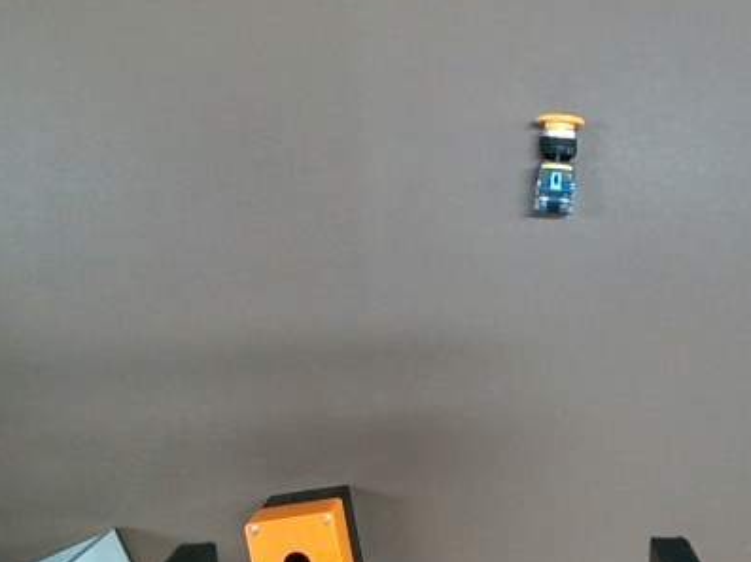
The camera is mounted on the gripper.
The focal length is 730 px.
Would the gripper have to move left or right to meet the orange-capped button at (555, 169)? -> right
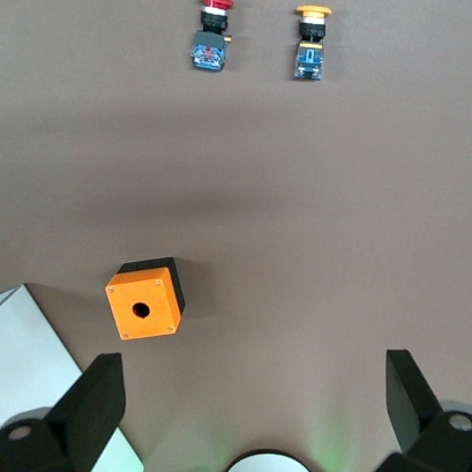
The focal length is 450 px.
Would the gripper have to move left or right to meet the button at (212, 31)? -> left
